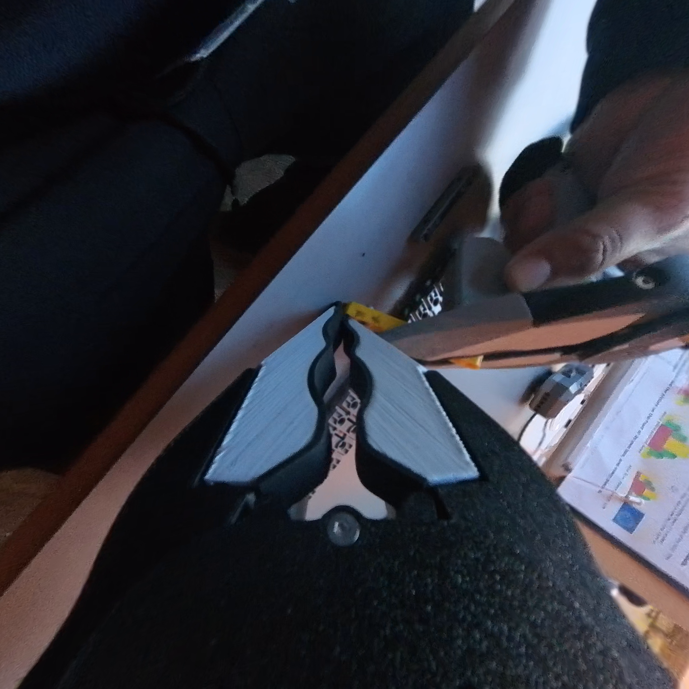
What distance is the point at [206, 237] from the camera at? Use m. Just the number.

0.199

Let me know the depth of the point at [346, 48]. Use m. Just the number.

0.186

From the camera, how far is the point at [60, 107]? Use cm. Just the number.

12.3

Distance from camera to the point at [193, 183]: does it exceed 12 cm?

yes

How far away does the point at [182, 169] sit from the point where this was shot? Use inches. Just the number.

6.4

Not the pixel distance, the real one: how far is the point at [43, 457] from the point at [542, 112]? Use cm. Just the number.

37.7

